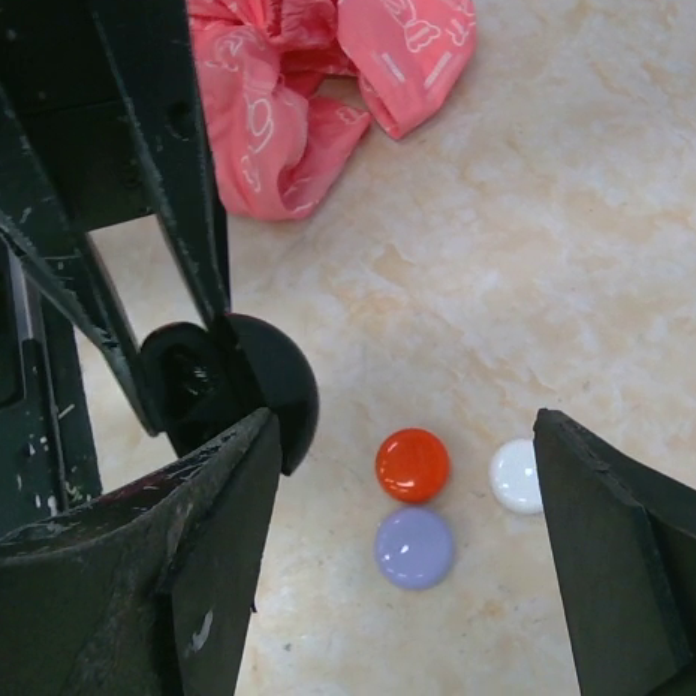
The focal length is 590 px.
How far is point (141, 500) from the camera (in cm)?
8.7
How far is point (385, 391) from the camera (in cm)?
42.3
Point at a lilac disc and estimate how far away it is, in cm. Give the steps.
Pixel: (413, 542)
Endpoints: (374, 548), (454, 548)
Apparent size = 454 - 374 = 80 px
Real size ≈ 4.9 cm
Depth = focal length × real size / apparent size = 590 × 4.9 / 80 = 36.1 cm
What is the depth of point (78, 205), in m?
0.172
